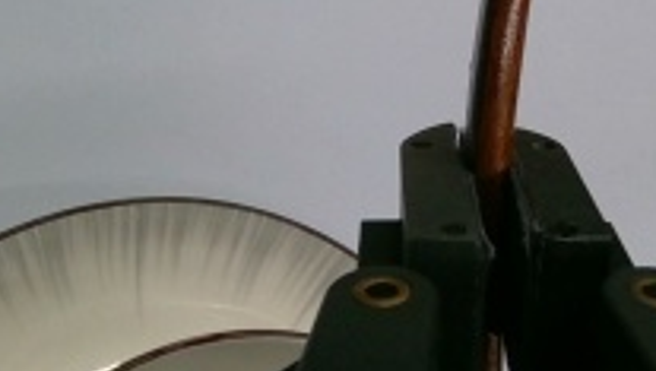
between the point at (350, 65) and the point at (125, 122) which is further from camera the point at (350, 65)
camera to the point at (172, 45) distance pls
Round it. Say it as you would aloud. twenty-six centimetres
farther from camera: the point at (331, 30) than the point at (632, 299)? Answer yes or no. yes
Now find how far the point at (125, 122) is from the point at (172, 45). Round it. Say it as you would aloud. four centimetres
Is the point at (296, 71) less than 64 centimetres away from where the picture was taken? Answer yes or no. yes
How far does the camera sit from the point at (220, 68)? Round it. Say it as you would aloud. twenty-six centimetres
